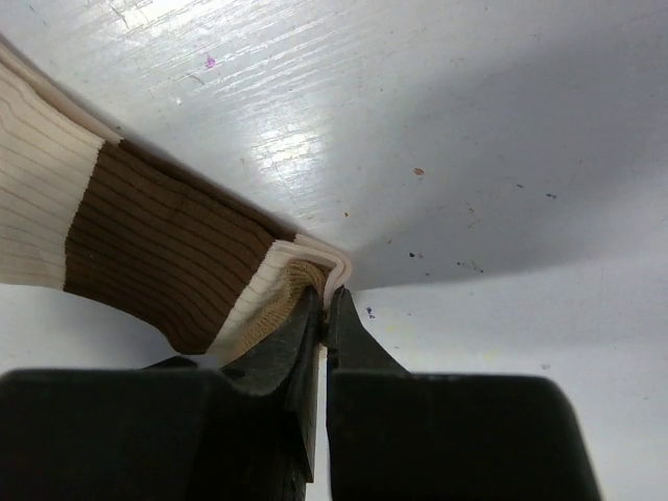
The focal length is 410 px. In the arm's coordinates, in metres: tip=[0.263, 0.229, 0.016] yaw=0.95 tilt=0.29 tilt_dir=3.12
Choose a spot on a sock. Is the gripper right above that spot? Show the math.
Sock: at (110, 224)
Going straight down, the gripper lands at: (332, 283)
Error right in the image ≈ -0.081 m
Error up in the image ≈ 0.022 m
Image right, in the arm's axes = (cos(yaw), sin(yaw)) = (cos(0.95), sin(0.95)) = (0.582, 0.813)
Image up, in the arm's axes = (-sin(yaw), cos(yaw)) = (-0.813, 0.582)
Move = error right × image right + error up × image up = -0.081 × (0.582, 0.813) + 0.022 × (-0.813, 0.582) = (-0.065, -0.053) m
Target = tip + move = (0.263, 0.229) + (-0.065, -0.053) = (0.198, 0.176) m
Distance to move = √((-0.065)² + (-0.053)²) = 0.084 m
Lined up (within 0.02 m)? 0.084 ≥ 0.02, so no
